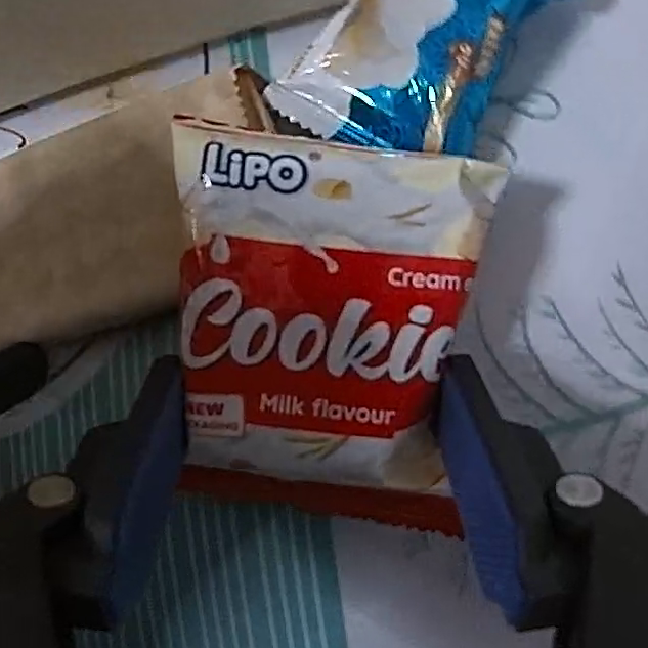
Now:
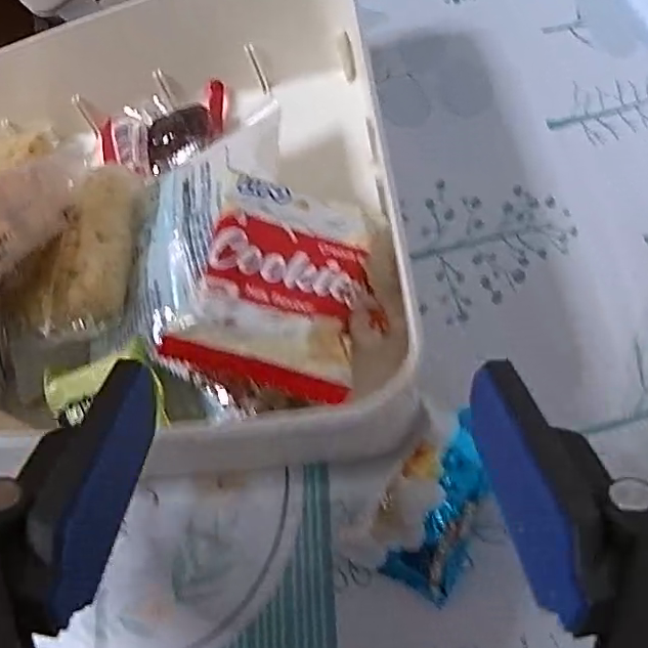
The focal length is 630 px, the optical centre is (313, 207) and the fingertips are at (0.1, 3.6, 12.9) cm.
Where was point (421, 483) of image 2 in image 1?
out of view
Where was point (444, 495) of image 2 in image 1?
[453, 5]
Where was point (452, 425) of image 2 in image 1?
out of view
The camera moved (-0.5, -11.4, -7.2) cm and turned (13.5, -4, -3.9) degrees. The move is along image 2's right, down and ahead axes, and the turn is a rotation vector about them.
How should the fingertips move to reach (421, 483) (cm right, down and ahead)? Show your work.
In image 1: out of view, so can't triangulate
Depth ≈ 21.4 cm
Right of the camera ≈ 4.0 cm
Down from the camera ≈ 10.2 cm
From the fingertips = (right, down, depth) - fingertips = (4.0, 10.2, 21.4) - (0.1, 3.6, 12.9) = (3.9, 6.6, 8.5) cm
Between the fingers? no
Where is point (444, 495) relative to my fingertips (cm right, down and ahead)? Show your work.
In image 1: (453, 5)
Lens distortion: too large to triangulate
Depth ≈ 21.0 cm
Right of the camera ≈ 4.8 cm
Down from the camera ≈ 10.5 cm
From the fingertips = (right, down, depth) - fingertips = (4.8, 10.5, 21.0) - (0.1, 3.6, 12.9) = (4.7, 6.9, 8.1) cm
Between the fingers? no
